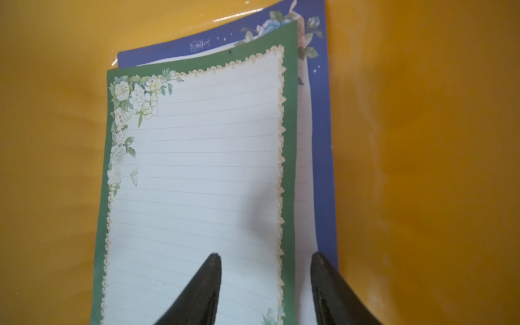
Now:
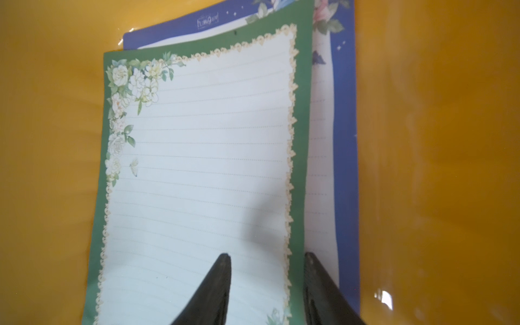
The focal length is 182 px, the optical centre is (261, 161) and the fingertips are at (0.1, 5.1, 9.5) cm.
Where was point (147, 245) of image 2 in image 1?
[147, 253]
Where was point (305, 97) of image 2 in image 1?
[292, 109]
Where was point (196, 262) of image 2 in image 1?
[195, 266]
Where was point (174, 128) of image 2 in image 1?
[174, 139]
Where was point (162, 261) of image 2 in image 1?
[163, 267]
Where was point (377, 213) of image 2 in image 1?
[349, 218]
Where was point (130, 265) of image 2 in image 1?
[131, 272]
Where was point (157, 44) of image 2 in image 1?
[154, 62]
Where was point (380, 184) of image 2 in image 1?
[350, 192]
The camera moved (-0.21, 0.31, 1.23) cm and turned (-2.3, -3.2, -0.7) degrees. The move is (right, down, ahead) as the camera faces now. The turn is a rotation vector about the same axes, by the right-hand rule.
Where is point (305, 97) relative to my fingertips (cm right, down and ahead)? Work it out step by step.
Match in image 1: (292, 109)
Lens distortion: small, but non-square pixels can throw off triangulation
Depth ≈ 9.6 cm
Right of the camera ≈ 2.3 cm
Down from the camera ≈ -3.1 cm
Offset = (right, down, depth) - fingertips = (2.3, -3.1, 9.6) - (0.1, 5.1, 9.5) = (2.2, -8.2, 0.1) cm
Between the fingers? no
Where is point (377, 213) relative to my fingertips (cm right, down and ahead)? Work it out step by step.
Match in image 1: (349, 218)
Lens distortion: small
Without the rotation = (349, 218) rotated by (2.3, 3.2, 0.7) degrees = (360, 213)
Shift in x = 360 - 377 = -17 px
Pixels from centre = 360 - 261 = 99 px
Depth = (focal length · move right - pixels from centre · move ahead) / shift = (182 · (-0.21) - 99 · 1.23) / (-17) = (-38.22 - 121.77) / (-17) = -159.99 / (-17) = 9.4 cm
Right of the camera ≈ 6.0 cm
Down from the camera ≈ 2.5 cm
Offset = (right, down, depth) - fingertips = (6.0, 2.5, 9.4) - (0.1, 5.1, 9.5) = (5.9, -2.6, -0.1) cm
Between the fingers? no
